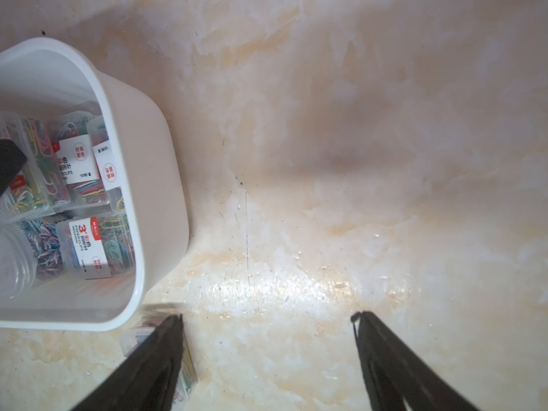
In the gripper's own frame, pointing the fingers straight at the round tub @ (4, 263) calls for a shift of 21.4cm to the left and 3.6cm down.
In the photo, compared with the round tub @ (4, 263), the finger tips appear lower.
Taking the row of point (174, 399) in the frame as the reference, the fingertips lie above it.
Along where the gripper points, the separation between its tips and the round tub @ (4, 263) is 8.1cm.
